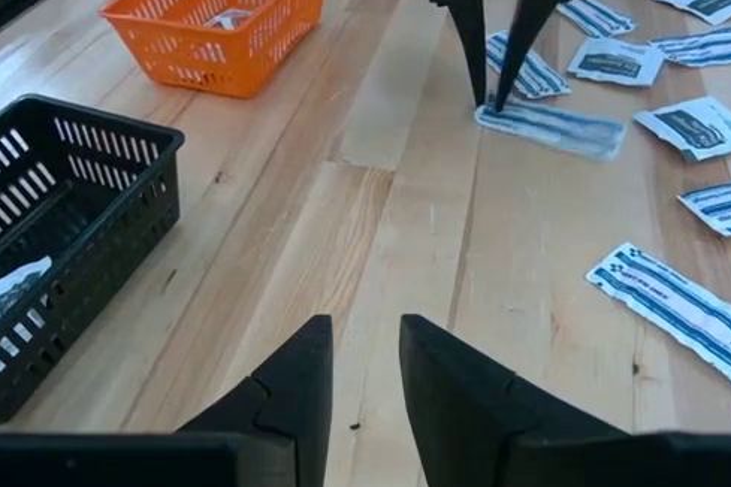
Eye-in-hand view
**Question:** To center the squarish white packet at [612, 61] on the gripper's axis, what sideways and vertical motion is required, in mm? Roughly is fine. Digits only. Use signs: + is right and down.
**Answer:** (+194, -69)

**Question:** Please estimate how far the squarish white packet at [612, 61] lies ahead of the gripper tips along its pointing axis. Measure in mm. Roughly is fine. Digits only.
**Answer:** 273

